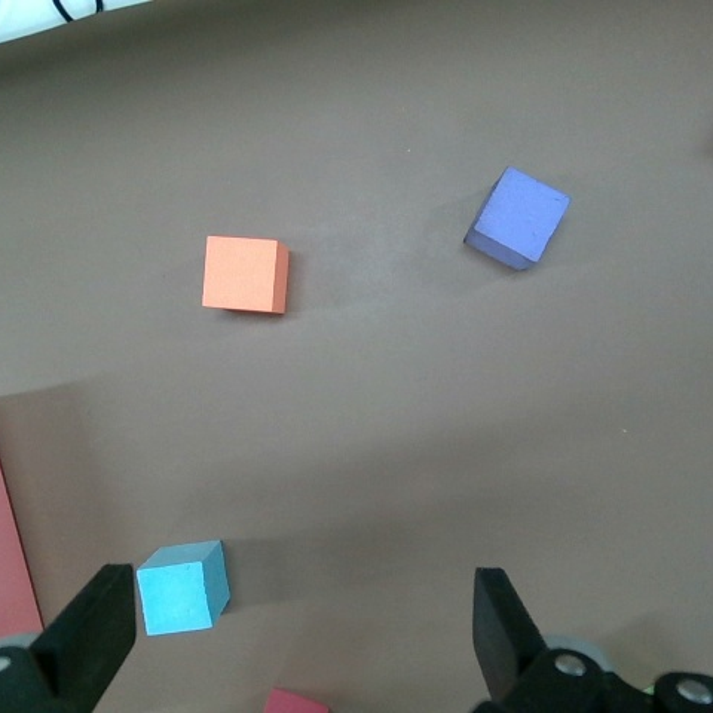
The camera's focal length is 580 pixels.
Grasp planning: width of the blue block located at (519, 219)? 5.9 centimeters
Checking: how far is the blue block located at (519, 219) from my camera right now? 46.7 centimeters
